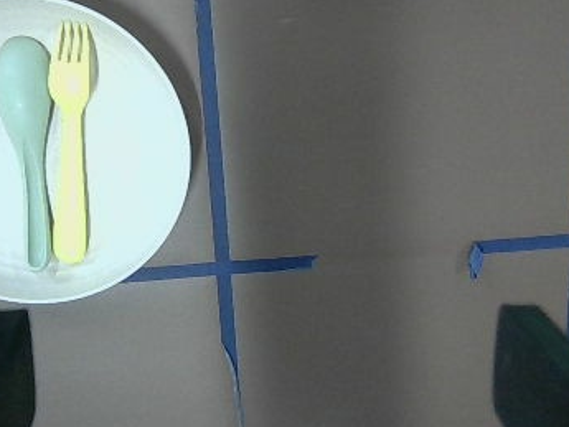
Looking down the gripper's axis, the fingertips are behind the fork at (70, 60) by 31.9 cm.
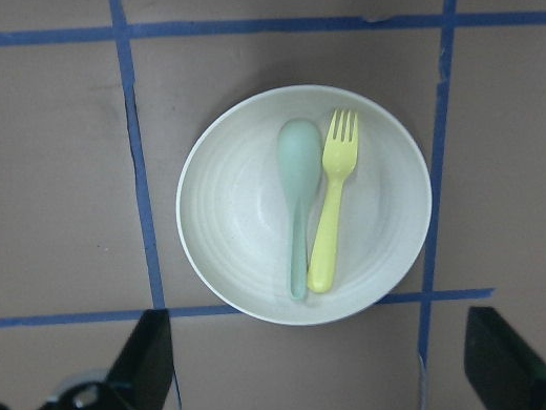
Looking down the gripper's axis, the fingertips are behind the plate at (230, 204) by 25.0 cm.
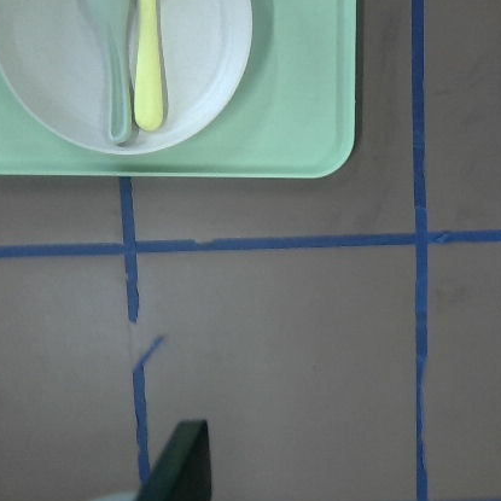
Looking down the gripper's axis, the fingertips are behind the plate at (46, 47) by 30.5 cm.
